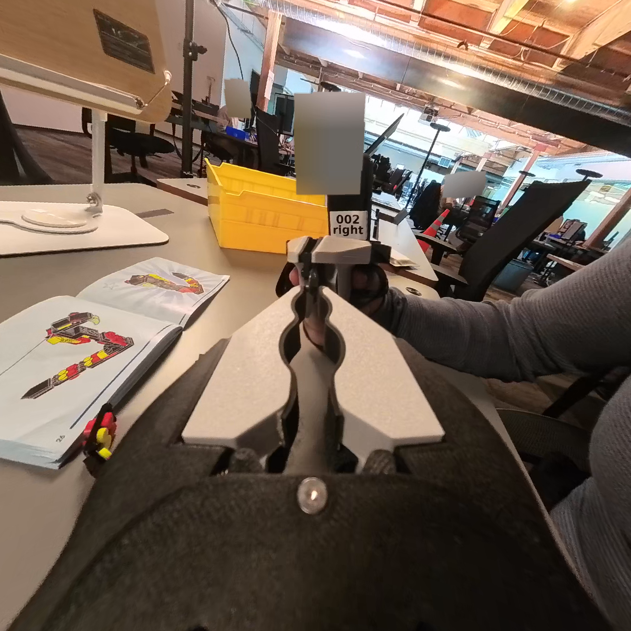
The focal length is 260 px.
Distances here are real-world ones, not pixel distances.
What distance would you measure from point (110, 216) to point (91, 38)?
0.211m

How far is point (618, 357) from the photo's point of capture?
0.889 ft

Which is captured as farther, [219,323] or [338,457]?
[219,323]

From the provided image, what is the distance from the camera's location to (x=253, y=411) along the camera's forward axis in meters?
0.070

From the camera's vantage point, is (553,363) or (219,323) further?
(553,363)

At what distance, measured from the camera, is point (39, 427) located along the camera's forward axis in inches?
5.87

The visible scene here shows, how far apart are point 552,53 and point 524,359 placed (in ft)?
20.603

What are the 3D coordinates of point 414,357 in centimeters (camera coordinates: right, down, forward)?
(3.3, 1.4, 8.8)

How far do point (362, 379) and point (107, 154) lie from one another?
271.9 cm

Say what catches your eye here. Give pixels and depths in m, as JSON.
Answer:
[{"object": "yellow bin", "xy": [259, 211], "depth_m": 0.433}, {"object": "wooden board", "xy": [85, 51], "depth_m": 0.303}, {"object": "open instruction booklet", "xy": [85, 341], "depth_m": 0.198}, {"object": "grey table", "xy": [204, 266], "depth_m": 0.381}]

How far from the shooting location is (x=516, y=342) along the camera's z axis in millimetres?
326

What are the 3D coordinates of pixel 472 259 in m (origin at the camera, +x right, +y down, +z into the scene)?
(0.718, -0.255, 1.212)

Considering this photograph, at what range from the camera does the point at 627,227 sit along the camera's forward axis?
4.302 metres

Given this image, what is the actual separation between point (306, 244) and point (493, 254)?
116.7cm

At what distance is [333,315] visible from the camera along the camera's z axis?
10.9 centimetres

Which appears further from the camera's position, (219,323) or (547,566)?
(219,323)

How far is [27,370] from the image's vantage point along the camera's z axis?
0.566 feet

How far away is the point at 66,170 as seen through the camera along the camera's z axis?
2.575 m
